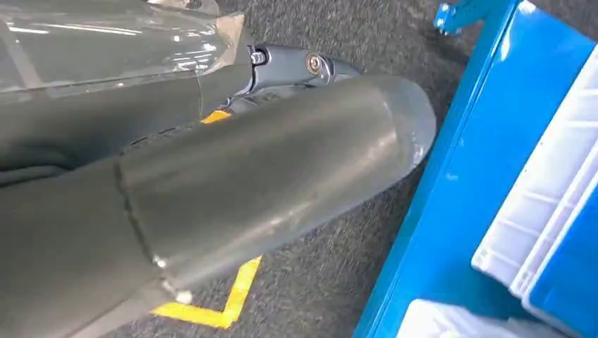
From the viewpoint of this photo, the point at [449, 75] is 32 centimetres away.
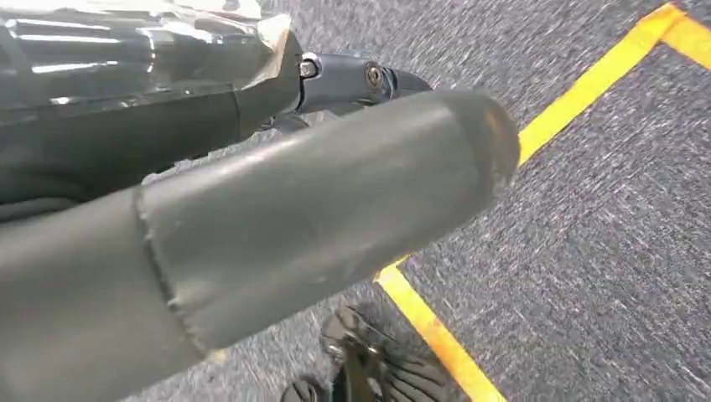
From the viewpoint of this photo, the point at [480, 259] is 18 centimetres away.
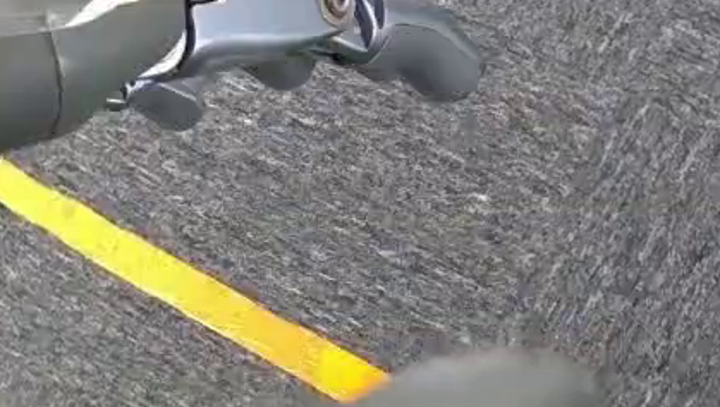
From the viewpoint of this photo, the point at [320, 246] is 20 centimetres away.
